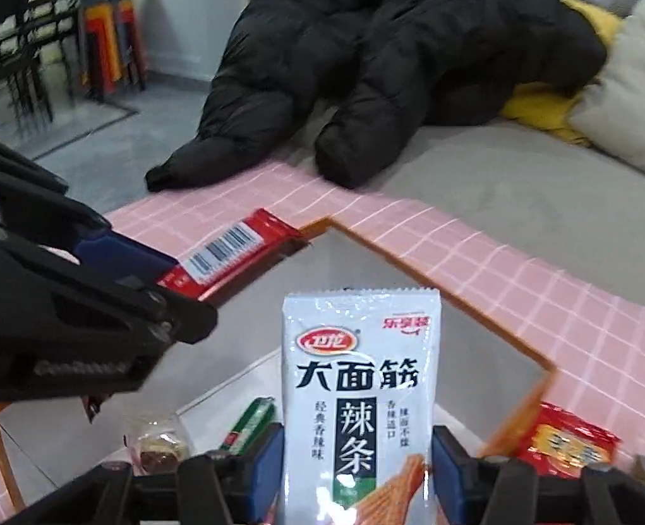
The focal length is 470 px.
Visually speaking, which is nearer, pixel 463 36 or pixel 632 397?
pixel 632 397

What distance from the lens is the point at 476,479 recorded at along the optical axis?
0.09m

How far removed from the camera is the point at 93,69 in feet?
7.66

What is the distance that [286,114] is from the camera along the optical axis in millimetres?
699

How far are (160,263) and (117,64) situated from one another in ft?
8.59

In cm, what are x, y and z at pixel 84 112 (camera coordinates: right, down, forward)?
(-131.7, -86.1, 230.5)

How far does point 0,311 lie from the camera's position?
0.08 meters

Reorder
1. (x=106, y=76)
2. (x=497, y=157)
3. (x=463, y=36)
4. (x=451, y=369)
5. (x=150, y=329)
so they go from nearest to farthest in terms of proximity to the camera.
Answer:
(x=150, y=329) → (x=451, y=369) → (x=463, y=36) → (x=497, y=157) → (x=106, y=76)

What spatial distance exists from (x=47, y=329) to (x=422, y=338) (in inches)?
4.43

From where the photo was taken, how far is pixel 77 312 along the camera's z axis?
0.353ft

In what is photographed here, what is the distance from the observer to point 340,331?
0.515 feet

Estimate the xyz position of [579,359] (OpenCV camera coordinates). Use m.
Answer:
(0.249, 0.089, 0.404)

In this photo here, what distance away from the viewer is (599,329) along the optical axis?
43.7cm

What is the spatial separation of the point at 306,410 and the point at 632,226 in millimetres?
651

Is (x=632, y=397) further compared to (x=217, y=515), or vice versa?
(x=632, y=397)

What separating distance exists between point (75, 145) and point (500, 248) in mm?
2017

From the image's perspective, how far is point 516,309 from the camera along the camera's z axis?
1.512ft

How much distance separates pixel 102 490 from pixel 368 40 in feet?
2.46

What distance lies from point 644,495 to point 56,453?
356 mm

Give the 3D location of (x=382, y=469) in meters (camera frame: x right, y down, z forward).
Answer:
(0.017, 0.059, 0.127)

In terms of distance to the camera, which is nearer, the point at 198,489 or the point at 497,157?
the point at 198,489

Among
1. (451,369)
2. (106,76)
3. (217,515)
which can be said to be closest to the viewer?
(217,515)

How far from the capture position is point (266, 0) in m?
0.80
